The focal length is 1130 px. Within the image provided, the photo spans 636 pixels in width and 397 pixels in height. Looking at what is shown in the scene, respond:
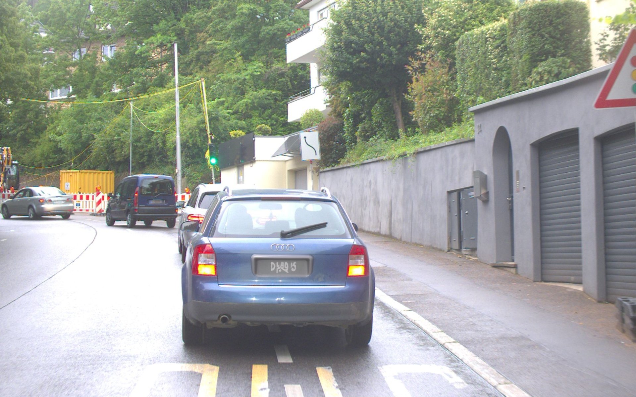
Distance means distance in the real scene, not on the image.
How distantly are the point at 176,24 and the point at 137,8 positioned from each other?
9.72 feet

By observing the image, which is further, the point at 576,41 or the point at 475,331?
the point at 576,41

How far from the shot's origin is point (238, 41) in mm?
60941

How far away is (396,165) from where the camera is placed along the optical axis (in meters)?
27.5

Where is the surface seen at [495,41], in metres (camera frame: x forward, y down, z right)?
(21.93, -2.95, 3.46)

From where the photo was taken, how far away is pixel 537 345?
10.4 m

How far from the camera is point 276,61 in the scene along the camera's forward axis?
60.6 metres

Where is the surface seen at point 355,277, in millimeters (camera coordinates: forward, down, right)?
(9296, 677, 327)

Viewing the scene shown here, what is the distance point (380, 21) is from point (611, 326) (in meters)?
19.7

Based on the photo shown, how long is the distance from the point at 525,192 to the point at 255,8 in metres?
44.2

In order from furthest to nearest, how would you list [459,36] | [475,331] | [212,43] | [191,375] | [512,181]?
[212,43] → [459,36] → [512,181] → [475,331] → [191,375]

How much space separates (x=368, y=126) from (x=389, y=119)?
9.79 ft

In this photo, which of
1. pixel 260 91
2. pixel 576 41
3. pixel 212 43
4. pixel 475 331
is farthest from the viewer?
pixel 212 43

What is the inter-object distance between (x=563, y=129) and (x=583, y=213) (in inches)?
45.5

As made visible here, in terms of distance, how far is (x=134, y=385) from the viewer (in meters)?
8.40

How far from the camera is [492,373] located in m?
8.97

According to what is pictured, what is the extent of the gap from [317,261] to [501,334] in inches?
101

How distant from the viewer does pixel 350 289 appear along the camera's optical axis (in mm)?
9546

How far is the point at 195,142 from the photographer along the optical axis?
186ft

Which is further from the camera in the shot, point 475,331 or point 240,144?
point 240,144

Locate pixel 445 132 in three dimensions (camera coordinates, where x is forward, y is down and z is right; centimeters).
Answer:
(2687, -146, 306)

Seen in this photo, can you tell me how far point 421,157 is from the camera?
2448 centimetres

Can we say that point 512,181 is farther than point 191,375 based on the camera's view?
Yes
